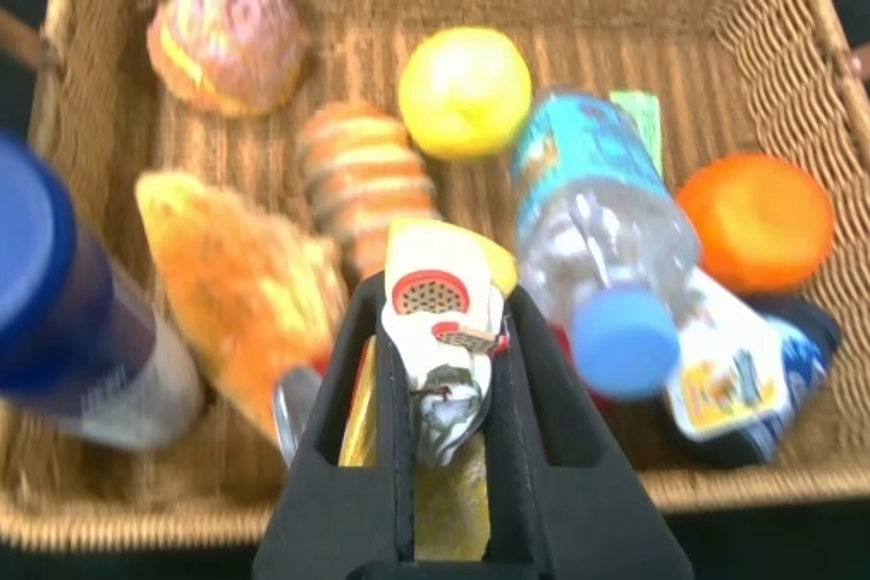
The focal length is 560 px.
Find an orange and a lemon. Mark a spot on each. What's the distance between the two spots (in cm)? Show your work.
Orange: at (755, 203), depth ≈ 26.8 cm
Lemon: at (465, 83), depth ≈ 25.8 cm
Offset across the image ≈ 15.2 cm
Depth offset = 26.8 - 25.8 = 1.0 cm
Straight-line distance = √(offset across the image² + depth offset²) = √(15.2² + 1.0²) = 15.2 cm
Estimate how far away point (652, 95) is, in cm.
35.7
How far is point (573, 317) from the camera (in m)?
0.190
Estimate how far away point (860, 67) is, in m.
0.292
